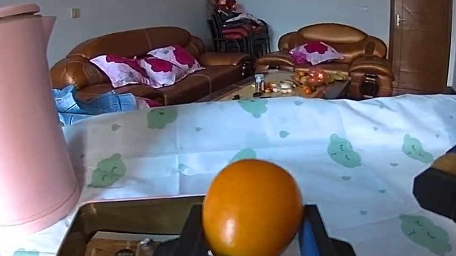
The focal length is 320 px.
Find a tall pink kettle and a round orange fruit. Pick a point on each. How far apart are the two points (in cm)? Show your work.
Tall pink kettle: pixel (15, 166), depth ~ 25.6 cm
Round orange fruit: pixel (252, 209), depth ~ 9.9 cm
Difference across the image ~ 23.7 cm
Depth difference = 25.6 - 9.9 = 15.7 cm
Total distance = sqrt(difference across the image**2 + depth difference**2) = sqrt(23.7**2 + 15.7**2) = 28.4 cm
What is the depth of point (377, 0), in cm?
380.9
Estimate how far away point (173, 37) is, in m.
3.431
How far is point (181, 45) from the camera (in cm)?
350.0
